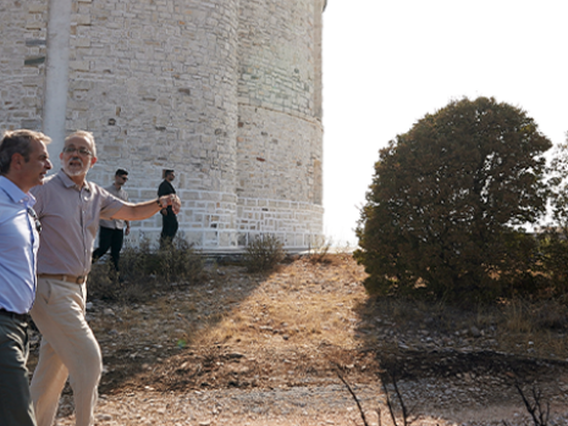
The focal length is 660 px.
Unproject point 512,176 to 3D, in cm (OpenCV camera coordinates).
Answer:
(313, -50, 879)

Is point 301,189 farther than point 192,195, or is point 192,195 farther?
point 301,189

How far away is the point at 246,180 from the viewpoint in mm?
16030

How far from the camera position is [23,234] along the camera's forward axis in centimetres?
328

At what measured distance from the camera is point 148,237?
13143 mm

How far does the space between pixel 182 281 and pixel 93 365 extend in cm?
695

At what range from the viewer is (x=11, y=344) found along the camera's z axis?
3.12m

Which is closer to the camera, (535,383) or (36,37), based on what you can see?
(535,383)

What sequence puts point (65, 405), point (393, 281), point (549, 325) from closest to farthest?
1. point (65, 405)
2. point (549, 325)
3. point (393, 281)

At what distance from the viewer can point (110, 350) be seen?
24.2 ft

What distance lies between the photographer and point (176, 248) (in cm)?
1182

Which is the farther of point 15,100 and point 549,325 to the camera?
point 15,100

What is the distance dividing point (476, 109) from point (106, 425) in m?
6.33

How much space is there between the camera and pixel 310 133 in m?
17.8

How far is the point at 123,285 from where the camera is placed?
997 centimetres

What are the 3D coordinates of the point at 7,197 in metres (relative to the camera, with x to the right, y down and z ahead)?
(-1.32, -0.09, 3.36)

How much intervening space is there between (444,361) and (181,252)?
19.6 feet

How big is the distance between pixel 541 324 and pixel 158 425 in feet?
16.1

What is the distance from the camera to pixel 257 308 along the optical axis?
941 centimetres

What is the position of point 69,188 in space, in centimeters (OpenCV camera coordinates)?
(-126, -16, 410)

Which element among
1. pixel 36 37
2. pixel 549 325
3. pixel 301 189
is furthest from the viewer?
pixel 301 189

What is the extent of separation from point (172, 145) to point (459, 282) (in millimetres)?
7213

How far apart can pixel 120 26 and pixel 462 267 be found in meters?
8.82
